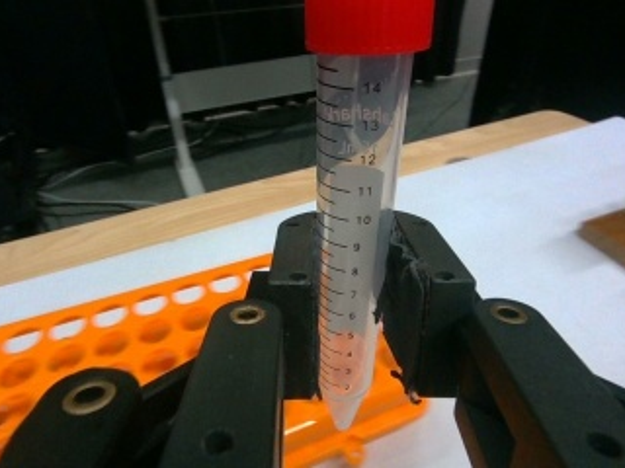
How much farther pixel <225, 207> is than pixel <329, 106> from the camera: 38.7cm.
How much farther the orange rack at <45, 351> is than the red cap at <370, 24> from the camera: 16.6cm.
How much farther pixel <209, 90> is than pixel <620, 295> from the camera: 133.3cm.
In this image, the depth of pixel <241, 190> is roughly 48.2cm.
Relative to the camera, pixel <110, 305> sits at a depth of 24.9cm.
